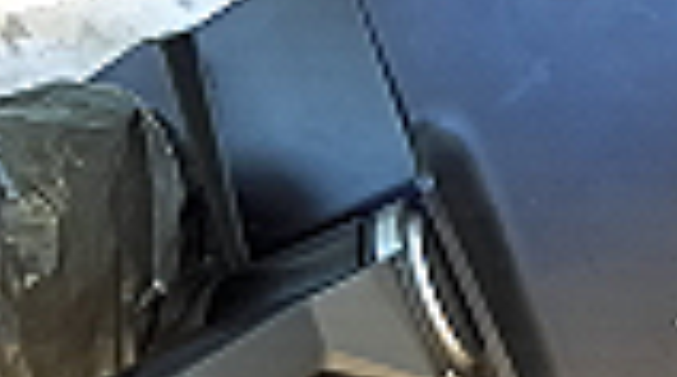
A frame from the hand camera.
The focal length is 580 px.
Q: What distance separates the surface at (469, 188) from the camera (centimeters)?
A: 39.8 cm
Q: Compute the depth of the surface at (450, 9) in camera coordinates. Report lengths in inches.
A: 16.8 in
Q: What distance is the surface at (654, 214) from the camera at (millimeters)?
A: 345 mm
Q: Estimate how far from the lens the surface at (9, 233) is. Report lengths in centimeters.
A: 30.1 cm
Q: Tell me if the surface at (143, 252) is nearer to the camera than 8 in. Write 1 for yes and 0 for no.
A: 0
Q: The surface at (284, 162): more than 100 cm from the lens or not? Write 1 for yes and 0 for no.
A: 0
